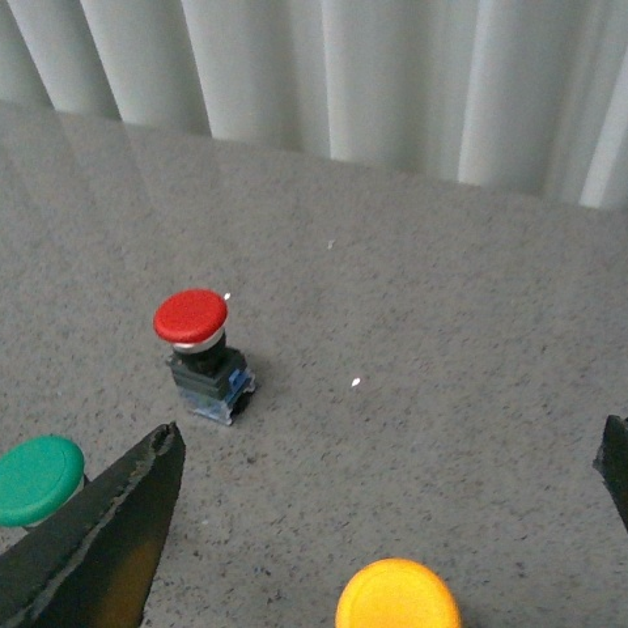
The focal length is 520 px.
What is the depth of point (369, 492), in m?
0.271
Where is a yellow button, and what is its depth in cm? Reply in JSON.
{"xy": [393, 594], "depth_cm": 16.2}
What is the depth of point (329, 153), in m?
0.563
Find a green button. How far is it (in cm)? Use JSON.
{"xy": [33, 480], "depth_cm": 19.6}
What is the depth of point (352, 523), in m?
0.259
